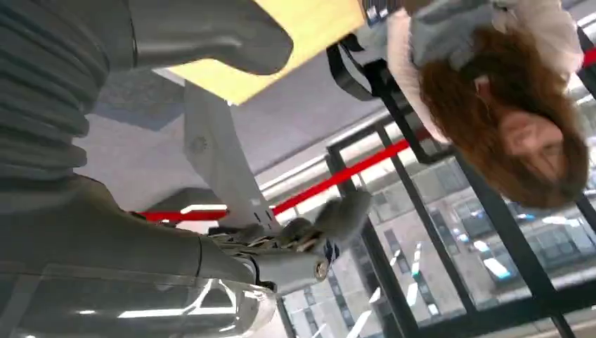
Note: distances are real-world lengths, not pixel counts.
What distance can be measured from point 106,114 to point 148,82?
1.021 ft

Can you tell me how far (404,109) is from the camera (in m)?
1.19

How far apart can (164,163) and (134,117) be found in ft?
2.19

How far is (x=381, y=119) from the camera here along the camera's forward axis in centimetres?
325.3

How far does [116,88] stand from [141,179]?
1.10 meters

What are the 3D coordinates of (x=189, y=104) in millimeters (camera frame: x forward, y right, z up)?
(1394, -502, 305)

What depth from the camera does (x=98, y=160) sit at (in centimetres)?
193.4

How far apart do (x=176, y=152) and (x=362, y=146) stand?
196.9cm

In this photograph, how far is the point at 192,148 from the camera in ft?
4.57

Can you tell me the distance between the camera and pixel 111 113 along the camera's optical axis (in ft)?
5.25

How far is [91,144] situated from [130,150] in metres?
0.24

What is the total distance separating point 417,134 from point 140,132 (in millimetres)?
1591

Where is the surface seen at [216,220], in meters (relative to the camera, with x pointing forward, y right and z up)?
(1.325, -0.360, -0.213)

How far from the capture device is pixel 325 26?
607 mm

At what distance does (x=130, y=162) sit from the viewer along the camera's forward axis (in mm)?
2105

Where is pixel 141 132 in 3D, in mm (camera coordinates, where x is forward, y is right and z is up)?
(1855, -963, 239)

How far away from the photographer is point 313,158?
3.37 metres

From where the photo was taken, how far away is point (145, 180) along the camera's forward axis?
7.964ft
